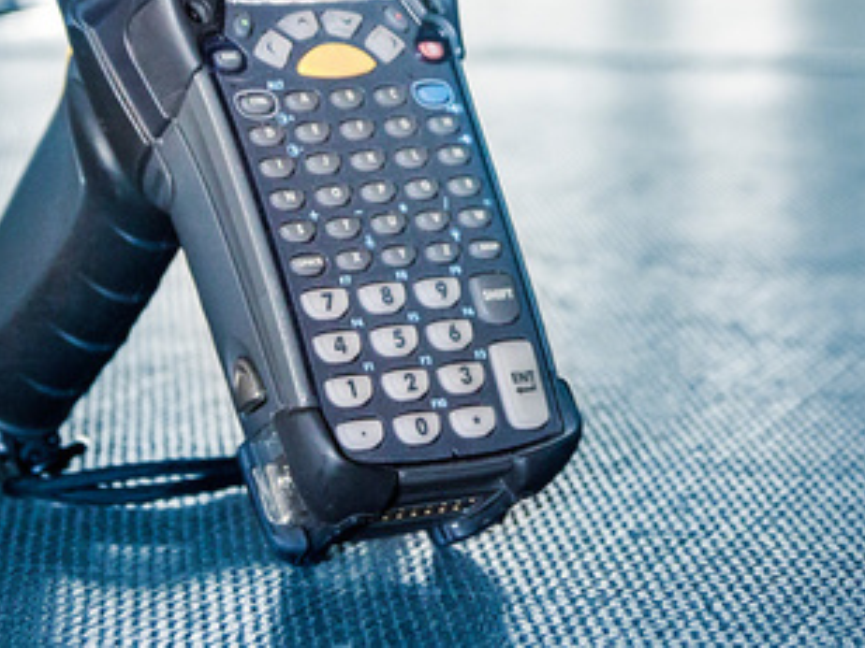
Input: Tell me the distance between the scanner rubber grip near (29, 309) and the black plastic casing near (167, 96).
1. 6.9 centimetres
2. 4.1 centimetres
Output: 1.
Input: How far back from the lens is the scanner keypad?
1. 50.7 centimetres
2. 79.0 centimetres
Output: 2.
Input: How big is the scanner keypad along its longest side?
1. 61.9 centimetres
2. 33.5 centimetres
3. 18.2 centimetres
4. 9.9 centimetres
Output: 4.
